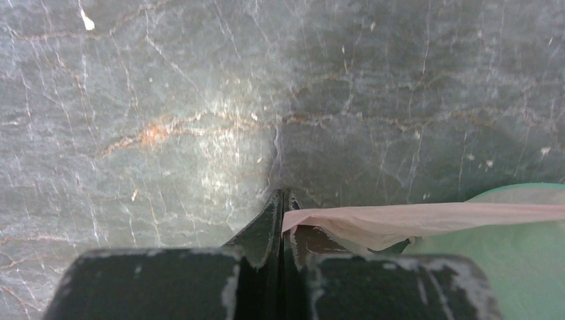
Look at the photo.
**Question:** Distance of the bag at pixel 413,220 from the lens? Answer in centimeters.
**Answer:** It's roughly 14.9cm from the lens.

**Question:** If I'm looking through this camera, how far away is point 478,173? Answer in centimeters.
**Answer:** The camera is 14.5cm from point 478,173.

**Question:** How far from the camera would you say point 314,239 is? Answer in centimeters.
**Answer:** That's 8.6cm.

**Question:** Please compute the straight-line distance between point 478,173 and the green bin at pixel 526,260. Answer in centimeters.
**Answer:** 4.6cm

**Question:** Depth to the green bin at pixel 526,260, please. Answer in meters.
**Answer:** About 0.138m.

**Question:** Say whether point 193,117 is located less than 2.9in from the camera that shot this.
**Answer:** No.

